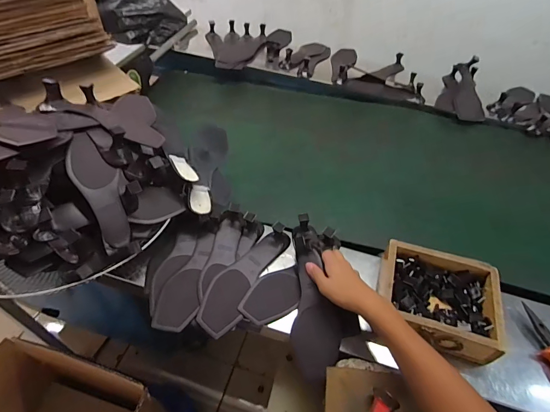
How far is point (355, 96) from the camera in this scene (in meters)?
1.07

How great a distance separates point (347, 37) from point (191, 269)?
5.142 ft

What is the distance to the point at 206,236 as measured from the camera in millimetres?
658

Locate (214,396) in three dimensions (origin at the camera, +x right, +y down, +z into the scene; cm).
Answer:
(-21.2, 66.3, 120.7)

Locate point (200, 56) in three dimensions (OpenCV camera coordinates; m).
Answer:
(-0.239, -0.482, 1.118)

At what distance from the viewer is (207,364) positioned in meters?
1.27

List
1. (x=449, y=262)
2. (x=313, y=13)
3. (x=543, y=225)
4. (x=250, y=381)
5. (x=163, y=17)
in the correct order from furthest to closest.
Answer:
(x=313, y=13) → (x=250, y=381) → (x=163, y=17) → (x=543, y=225) → (x=449, y=262)

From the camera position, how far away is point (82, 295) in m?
1.22

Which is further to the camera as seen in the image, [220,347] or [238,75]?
[220,347]

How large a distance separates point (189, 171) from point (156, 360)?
2.964ft

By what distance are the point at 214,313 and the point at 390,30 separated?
159.9 centimetres

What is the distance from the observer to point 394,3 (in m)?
1.58

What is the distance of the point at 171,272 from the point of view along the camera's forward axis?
60.5 centimetres

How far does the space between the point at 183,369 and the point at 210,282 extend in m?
0.83

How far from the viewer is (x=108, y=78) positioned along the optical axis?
0.87 metres

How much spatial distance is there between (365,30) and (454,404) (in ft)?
5.58

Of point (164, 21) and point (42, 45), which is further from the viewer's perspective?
point (164, 21)

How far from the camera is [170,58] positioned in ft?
3.79

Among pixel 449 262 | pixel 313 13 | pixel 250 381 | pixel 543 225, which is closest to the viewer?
pixel 449 262

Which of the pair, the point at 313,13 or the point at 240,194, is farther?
the point at 313,13

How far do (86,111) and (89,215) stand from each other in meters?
0.20

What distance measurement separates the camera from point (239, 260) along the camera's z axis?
24.74 inches

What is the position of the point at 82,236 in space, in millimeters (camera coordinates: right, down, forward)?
(-300, 47, 542)
